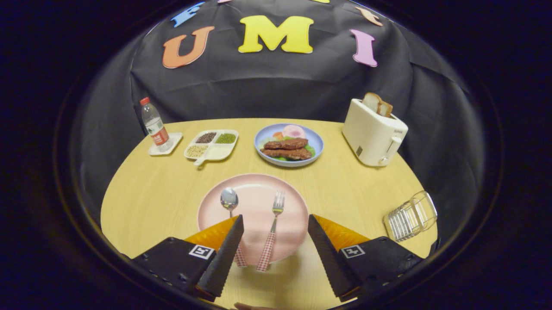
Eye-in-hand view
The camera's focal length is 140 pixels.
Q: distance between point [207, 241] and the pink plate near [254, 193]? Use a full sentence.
The Euclidean distance from point [207, 241] to the pink plate near [254, 193] measures 0.200 m.
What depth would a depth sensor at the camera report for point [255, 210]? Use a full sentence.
The camera depth at point [255, 210] is 0.248 m.
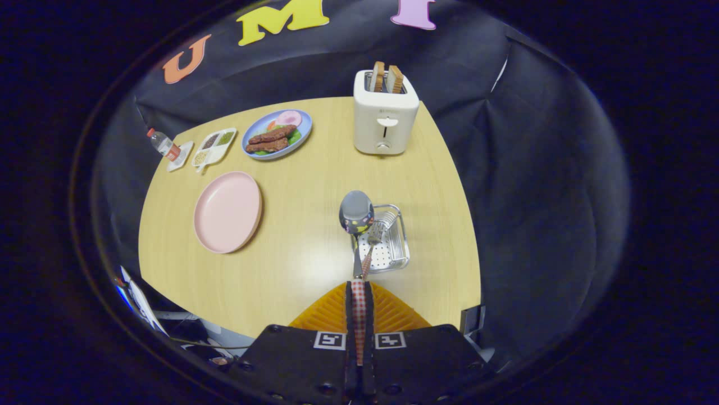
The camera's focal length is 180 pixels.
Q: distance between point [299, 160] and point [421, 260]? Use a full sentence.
The Euclidean distance from point [299, 160] to point [421, 260] measures 0.376 m.
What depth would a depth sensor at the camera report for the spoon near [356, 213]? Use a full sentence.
The camera depth at the spoon near [356, 213] is 0.175 m.
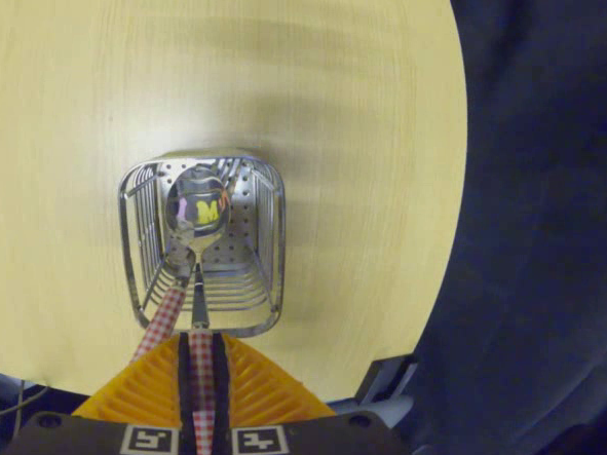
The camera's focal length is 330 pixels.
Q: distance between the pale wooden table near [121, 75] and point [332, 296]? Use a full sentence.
The Euclidean distance from the pale wooden table near [121, 75] to point [332, 296] measures 0.289 m.
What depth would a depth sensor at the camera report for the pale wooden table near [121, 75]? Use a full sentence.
The camera depth at the pale wooden table near [121, 75] is 0.202 m.
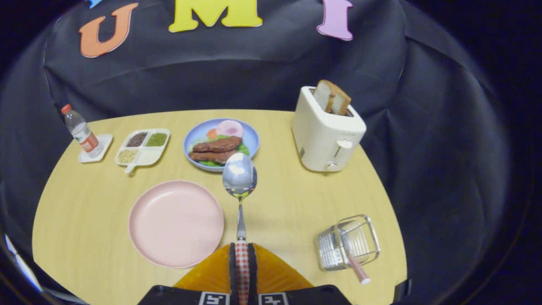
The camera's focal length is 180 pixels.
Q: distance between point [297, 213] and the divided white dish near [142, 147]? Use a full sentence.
The Euclidean distance from point [297, 213] to the divided white dish near [142, 147] measures 0.468 m.
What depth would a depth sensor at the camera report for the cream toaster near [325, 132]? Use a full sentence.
The camera depth at the cream toaster near [325, 132] is 0.366 m.
